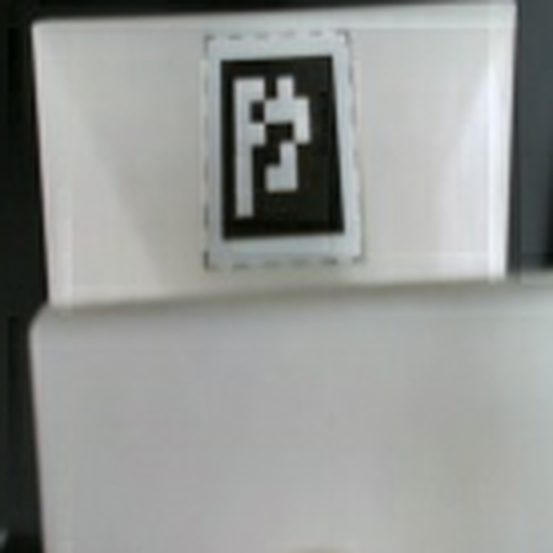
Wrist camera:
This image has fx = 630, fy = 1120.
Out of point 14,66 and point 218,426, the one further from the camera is point 14,66.
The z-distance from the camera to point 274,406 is 8.3 centimetres.
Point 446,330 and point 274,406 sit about 2.3 centimetres from each other.
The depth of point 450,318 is 8.2 centimetres.
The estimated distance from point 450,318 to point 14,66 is 14.7 centimetres.
